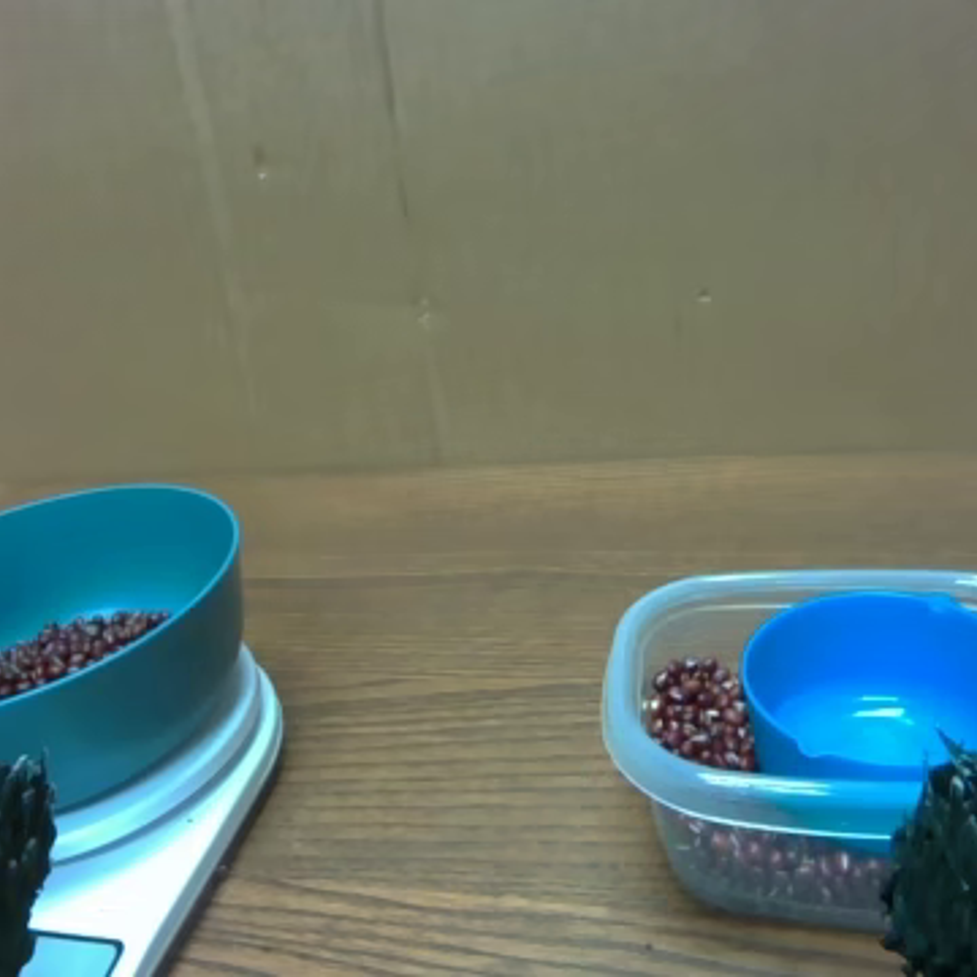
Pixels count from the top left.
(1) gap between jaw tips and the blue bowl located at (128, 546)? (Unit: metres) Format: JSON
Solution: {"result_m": 0.367}
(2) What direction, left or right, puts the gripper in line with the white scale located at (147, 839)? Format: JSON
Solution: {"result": "left"}
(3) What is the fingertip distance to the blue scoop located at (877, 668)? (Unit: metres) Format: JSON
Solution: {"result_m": 0.267}
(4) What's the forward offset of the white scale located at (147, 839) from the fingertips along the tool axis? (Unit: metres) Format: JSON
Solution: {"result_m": 0.163}
